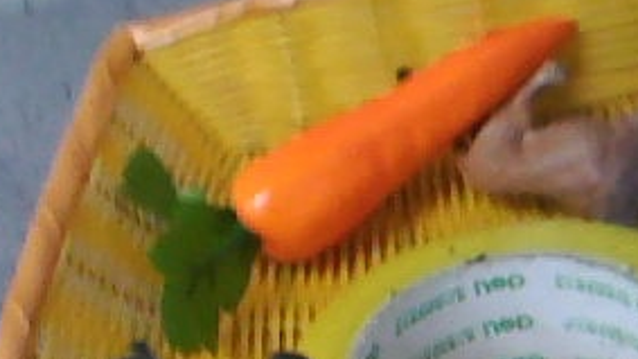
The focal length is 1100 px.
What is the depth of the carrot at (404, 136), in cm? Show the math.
Real span ≈ 13.7 cm
Endpoints: (251, 227), (572, 37)
Apparent span = sqrt((572 - 251)^2 + (227 - 37)^2) = 373 px
Distance from the camera = focal length * real span / apparent span = 1100 * 13.7 / 373 = 40.4 cm
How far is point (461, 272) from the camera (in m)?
0.313
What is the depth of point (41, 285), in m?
0.352
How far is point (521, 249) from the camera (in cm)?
31.0
